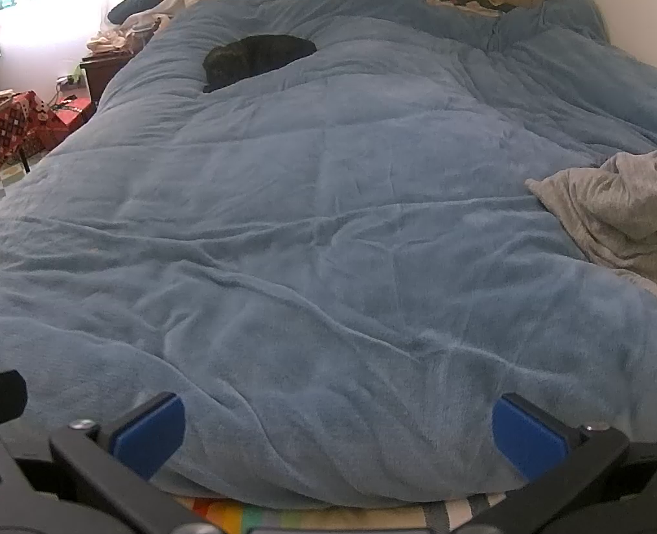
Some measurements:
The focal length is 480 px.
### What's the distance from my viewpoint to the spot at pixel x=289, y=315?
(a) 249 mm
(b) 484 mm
(b)

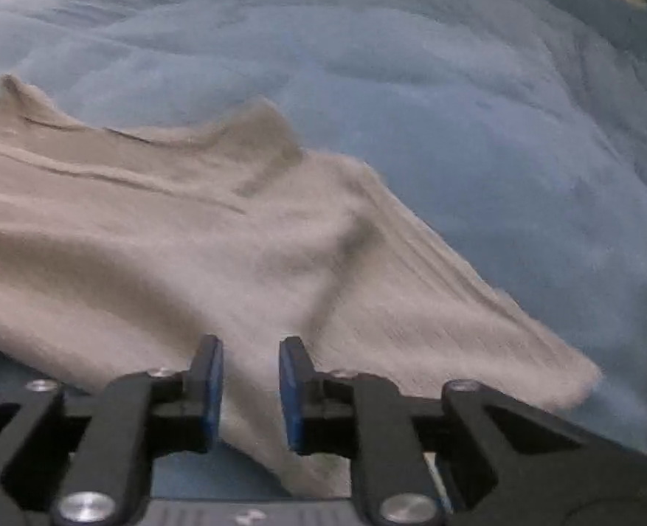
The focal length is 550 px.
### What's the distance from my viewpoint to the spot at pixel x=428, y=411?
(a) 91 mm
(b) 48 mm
(a)

